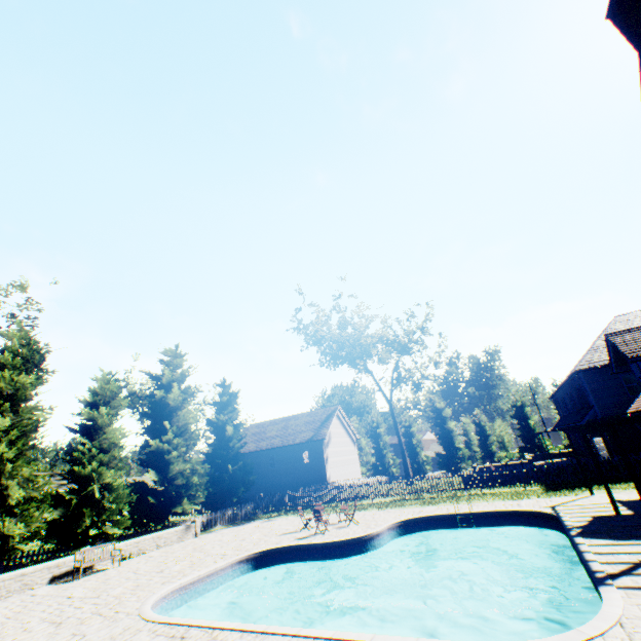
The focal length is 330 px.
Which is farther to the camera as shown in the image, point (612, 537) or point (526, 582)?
point (526, 582)

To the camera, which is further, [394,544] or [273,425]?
[273,425]

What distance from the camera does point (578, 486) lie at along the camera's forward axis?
19085 mm

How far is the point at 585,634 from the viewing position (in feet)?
17.6

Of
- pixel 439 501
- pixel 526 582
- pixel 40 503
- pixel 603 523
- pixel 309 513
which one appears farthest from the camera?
pixel 309 513

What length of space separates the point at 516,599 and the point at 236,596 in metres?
10.9

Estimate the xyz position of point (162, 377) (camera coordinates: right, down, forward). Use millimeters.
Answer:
(-12389, 4493, 25885)

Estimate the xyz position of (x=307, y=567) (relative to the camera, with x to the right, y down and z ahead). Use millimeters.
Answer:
(-558, 10822, 14388)

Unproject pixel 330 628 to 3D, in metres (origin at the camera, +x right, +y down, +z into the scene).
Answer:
(0.37, 11.59, 12.37)

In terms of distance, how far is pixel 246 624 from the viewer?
755 cm

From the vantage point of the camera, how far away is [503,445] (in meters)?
62.2

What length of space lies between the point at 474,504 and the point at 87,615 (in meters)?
17.4

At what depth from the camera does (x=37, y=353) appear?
17206 millimetres

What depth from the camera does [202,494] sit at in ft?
77.6

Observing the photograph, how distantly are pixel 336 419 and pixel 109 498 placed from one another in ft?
97.8

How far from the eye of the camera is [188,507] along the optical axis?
2262 centimetres

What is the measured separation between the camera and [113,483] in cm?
1888

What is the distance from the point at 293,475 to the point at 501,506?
94.1 ft

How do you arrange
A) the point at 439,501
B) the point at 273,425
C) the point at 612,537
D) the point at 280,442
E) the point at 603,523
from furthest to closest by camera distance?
the point at 273,425
the point at 280,442
the point at 439,501
the point at 603,523
the point at 612,537

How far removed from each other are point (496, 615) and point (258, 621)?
30.2 feet

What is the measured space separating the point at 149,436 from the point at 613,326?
37.9 m

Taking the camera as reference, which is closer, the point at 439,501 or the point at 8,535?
the point at 8,535

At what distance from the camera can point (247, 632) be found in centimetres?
724
